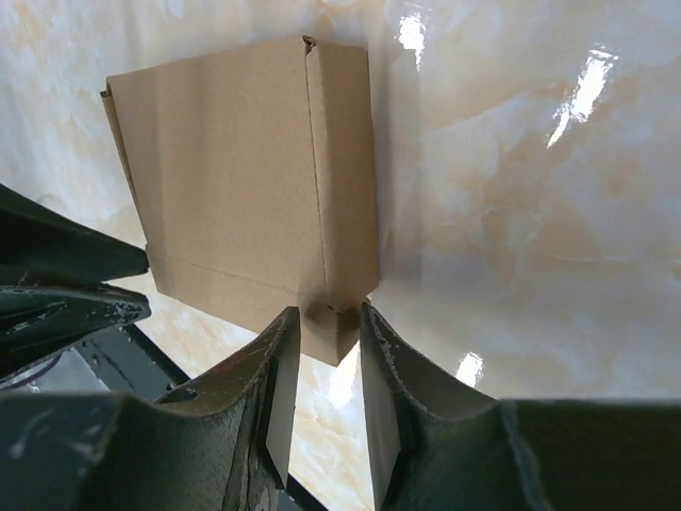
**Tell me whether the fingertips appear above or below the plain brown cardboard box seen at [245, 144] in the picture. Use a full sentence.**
The fingertips appear below the plain brown cardboard box seen at [245, 144] in the picture.

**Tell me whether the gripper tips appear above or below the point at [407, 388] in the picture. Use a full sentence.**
In the picture, the gripper tips are above the point at [407, 388].

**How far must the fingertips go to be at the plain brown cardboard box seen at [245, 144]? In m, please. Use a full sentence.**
The gap from the gripper tips to the plain brown cardboard box seen at [245, 144] is around 0.066m.

